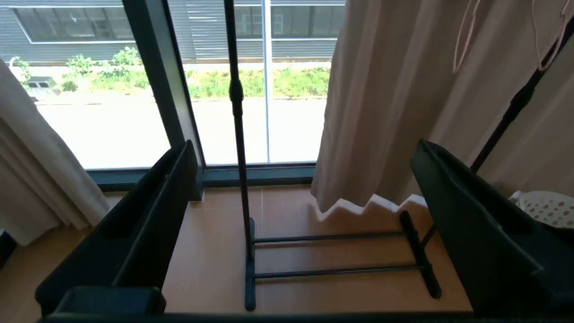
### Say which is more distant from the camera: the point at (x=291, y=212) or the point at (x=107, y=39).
the point at (x=291, y=212)

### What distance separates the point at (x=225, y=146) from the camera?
about 1.43 m

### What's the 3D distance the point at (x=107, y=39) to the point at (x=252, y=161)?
about 0.79 m

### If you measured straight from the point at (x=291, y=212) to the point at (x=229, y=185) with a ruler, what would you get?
about 0.34 m

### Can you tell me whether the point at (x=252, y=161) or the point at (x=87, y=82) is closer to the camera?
the point at (x=87, y=82)

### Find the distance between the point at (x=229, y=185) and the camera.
about 1.49 m

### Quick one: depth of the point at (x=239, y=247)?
about 1.28 m

